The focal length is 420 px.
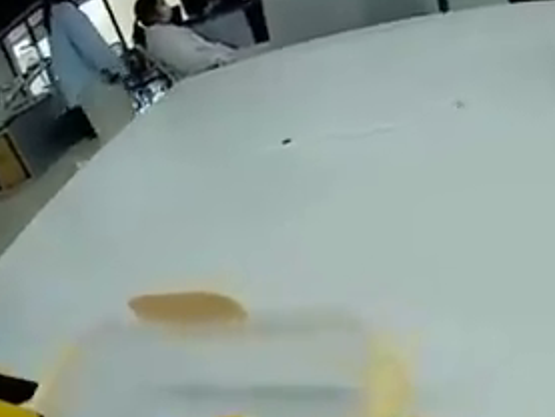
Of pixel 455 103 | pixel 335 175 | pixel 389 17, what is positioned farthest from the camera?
pixel 389 17

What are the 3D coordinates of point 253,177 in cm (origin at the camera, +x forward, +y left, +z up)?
(46.1, 2.6, 3.4)

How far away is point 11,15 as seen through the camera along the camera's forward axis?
479.0 centimetres

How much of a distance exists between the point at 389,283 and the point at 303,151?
0.243 m

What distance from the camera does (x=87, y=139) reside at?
447.4cm

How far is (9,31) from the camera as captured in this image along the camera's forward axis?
4.934 m

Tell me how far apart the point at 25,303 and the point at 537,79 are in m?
0.681

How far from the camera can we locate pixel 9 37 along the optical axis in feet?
16.299

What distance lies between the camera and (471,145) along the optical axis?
36.2 cm

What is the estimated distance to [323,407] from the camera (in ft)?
0.629

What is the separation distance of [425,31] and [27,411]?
0.886 meters

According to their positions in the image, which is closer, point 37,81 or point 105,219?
point 105,219

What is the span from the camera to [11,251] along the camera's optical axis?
1.929 feet

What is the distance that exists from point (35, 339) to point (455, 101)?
528 millimetres

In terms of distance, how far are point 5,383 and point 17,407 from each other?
4.9 centimetres

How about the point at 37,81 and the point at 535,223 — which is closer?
the point at 535,223

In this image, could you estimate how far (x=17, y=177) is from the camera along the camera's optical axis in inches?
162.05

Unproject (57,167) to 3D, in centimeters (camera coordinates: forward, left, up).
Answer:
(402.1, 234.0, 43.9)

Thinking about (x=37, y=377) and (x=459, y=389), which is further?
(x=37, y=377)

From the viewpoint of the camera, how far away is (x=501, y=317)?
207 mm

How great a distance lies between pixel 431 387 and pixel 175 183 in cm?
41.7

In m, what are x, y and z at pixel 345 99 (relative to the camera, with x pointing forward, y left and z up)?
(0.567, -0.093, 0.152)

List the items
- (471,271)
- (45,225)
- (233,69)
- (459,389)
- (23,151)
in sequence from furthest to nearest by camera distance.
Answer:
(23,151) > (233,69) > (45,225) > (471,271) > (459,389)
